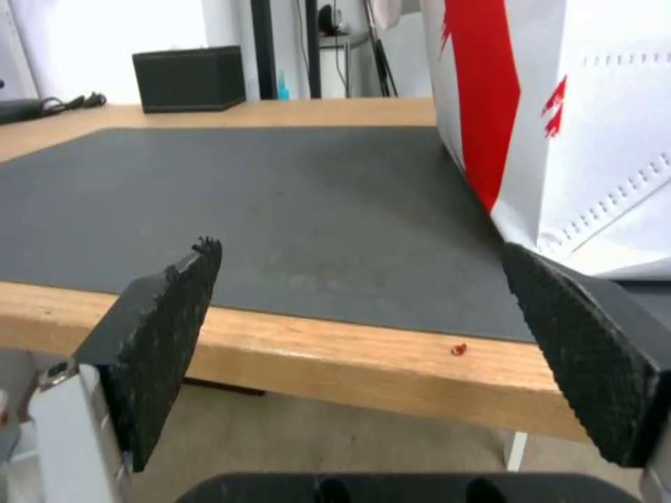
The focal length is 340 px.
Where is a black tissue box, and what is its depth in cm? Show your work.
Pixel: (196, 79)
Edges: (137, 84), (243, 76)
Size in pixels = √((243 - 137)² + (84 - 76)²) = 106 px
Physical size ≈ 23.0 cm
Depth = focal length × physical size / size in pixels = 340 × 23.0 / 106 = 73.8 cm
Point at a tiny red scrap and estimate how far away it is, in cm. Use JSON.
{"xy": [460, 348], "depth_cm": 18.2}
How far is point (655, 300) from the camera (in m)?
0.194
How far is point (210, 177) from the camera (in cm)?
42.1
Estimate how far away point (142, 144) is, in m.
0.558
